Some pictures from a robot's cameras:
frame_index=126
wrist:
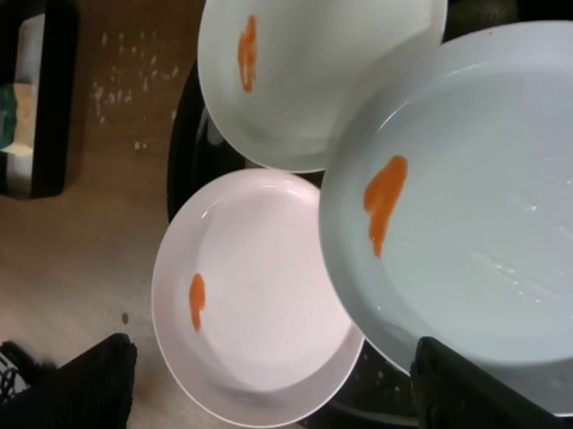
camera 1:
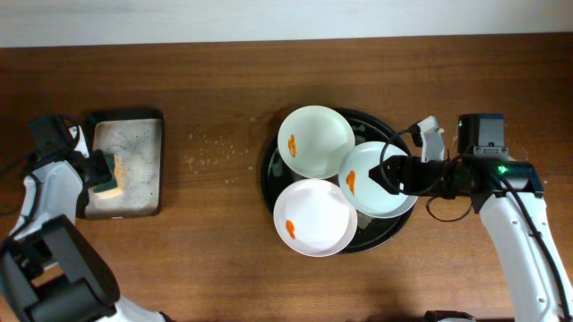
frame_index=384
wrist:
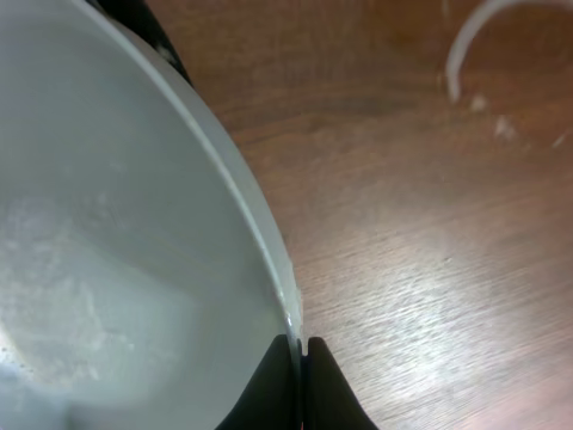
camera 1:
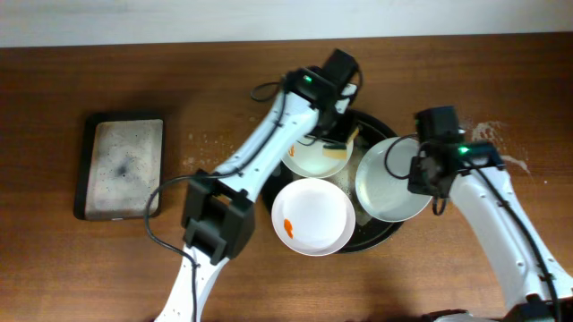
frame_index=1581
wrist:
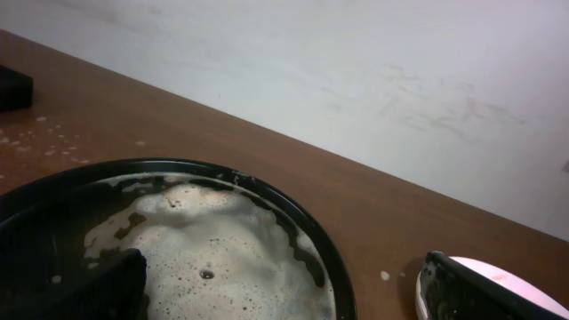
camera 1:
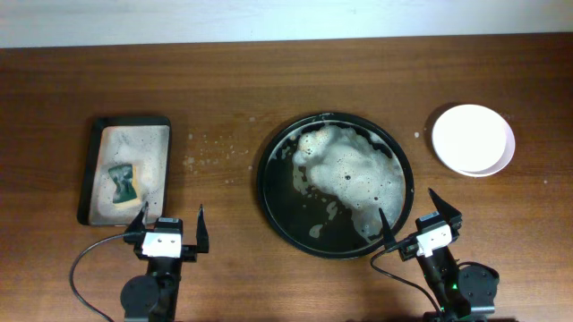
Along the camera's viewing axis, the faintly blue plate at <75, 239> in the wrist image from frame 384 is 0.134 m out.
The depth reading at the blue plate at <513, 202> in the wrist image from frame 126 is 0.216 m.
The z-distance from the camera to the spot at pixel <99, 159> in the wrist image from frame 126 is 0.459 m.
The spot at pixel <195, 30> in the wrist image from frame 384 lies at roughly 0.200 m from the camera.
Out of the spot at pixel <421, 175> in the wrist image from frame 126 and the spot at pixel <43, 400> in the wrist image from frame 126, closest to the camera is the spot at pixel <43, 400> in the wrist image from frame 126.
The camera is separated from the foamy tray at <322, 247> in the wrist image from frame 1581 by 0.351 m.
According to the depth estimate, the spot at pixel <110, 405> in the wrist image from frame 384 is 0.146 m from the camera.
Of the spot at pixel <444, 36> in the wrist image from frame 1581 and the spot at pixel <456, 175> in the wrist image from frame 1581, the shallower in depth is the spot at pixel <444, 36> in the wrist image from frame 1581.
